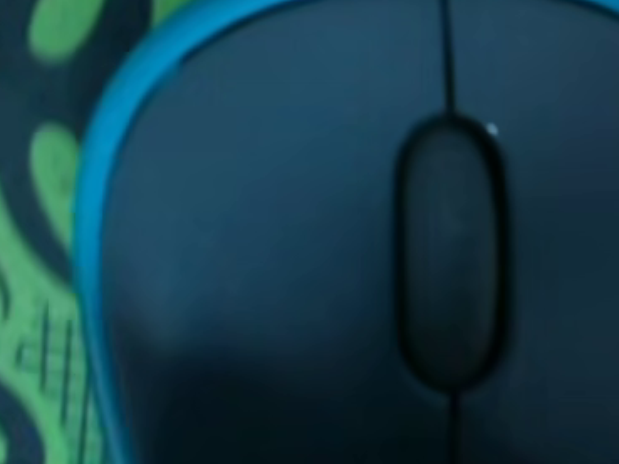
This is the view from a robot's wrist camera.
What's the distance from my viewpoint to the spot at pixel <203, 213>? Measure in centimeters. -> 8.5cm
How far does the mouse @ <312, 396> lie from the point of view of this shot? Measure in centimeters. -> 8.4cm
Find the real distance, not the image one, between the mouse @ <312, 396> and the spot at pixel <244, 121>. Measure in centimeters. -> 2.4cm
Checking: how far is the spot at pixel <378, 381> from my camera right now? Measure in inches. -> 3.3in
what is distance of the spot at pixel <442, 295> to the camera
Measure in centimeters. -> 8.4cm
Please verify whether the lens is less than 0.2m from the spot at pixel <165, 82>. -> yes
